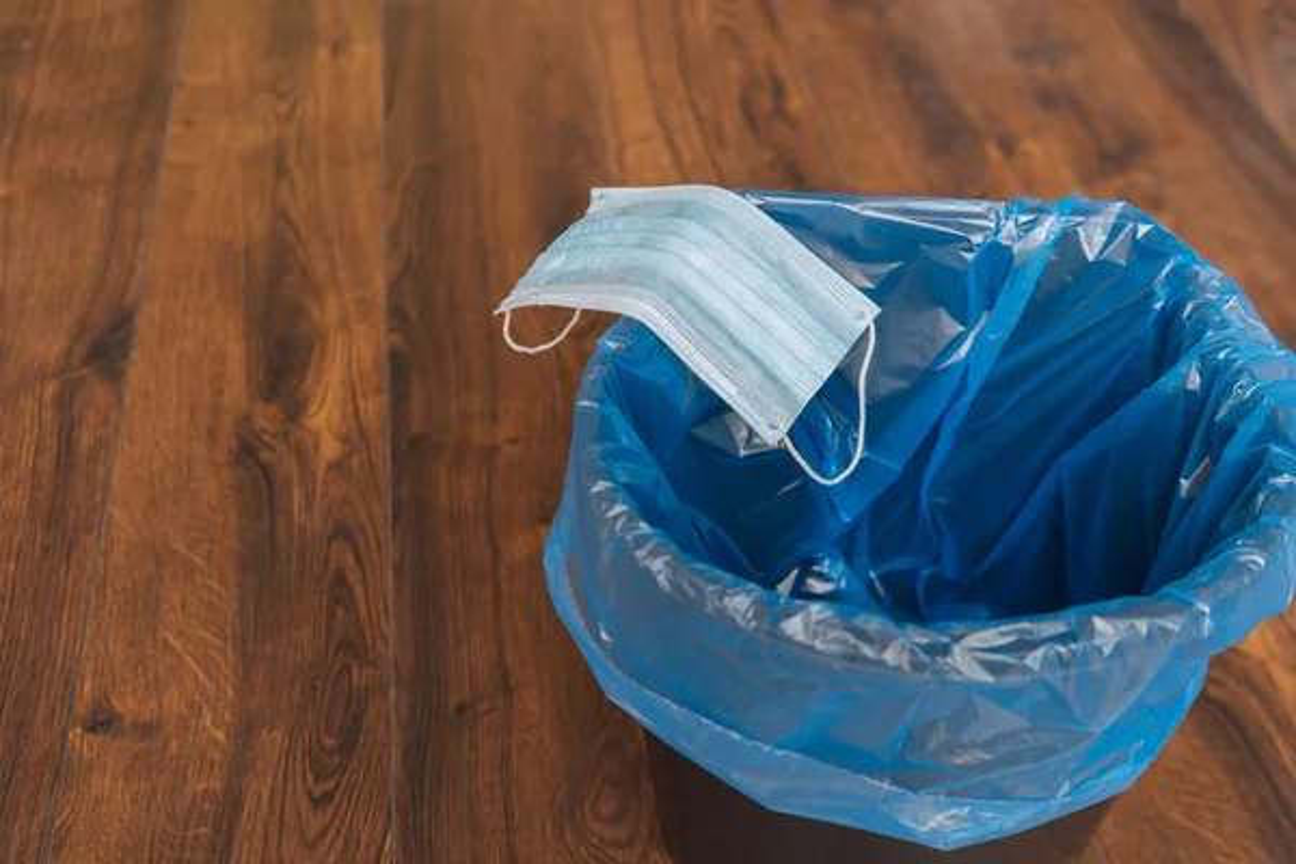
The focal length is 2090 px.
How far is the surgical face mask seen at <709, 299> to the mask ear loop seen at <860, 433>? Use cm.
9.0 centimeters

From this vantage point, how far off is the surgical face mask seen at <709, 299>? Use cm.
93.8 centimeters

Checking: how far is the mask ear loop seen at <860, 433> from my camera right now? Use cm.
93.4 centimeters

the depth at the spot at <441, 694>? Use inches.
44.6 inches

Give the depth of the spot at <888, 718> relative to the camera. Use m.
0.819 meters

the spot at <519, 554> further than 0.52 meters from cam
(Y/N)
Y

